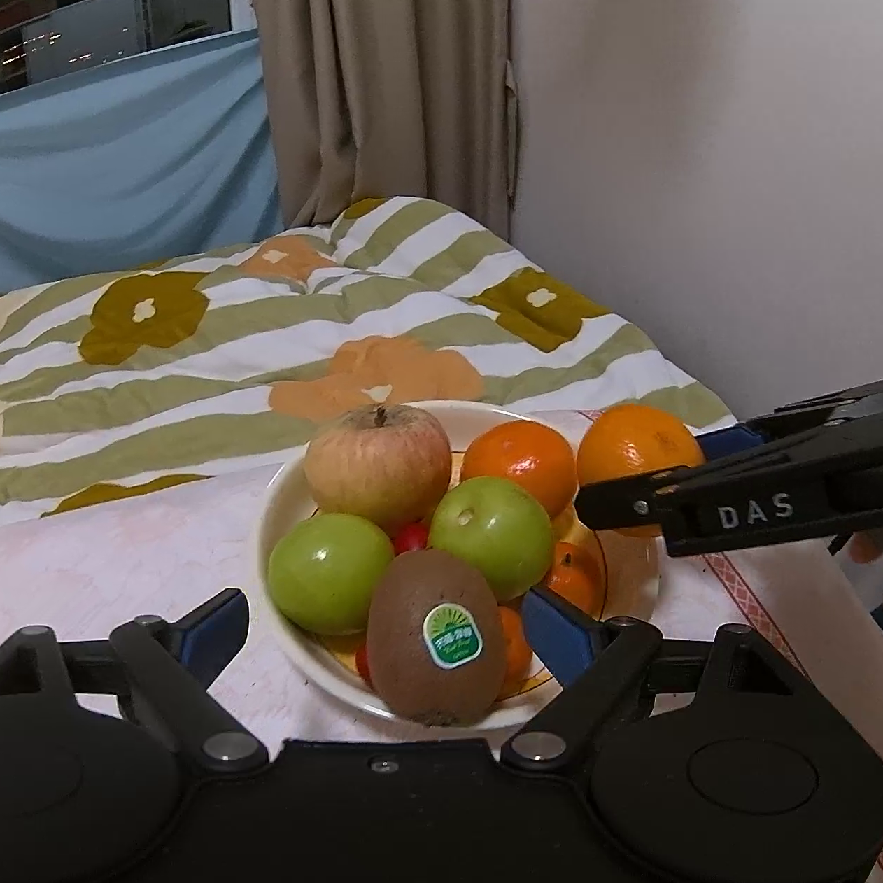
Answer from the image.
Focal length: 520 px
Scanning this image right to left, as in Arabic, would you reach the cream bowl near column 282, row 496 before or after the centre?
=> after
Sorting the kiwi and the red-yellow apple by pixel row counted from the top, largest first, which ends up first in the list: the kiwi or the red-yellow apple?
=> the kiwi
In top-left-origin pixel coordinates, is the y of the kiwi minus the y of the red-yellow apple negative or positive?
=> positive
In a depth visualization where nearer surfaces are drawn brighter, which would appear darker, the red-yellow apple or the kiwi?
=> the red-yellow apple
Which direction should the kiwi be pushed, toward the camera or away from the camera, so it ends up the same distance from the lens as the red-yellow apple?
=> away from the camera
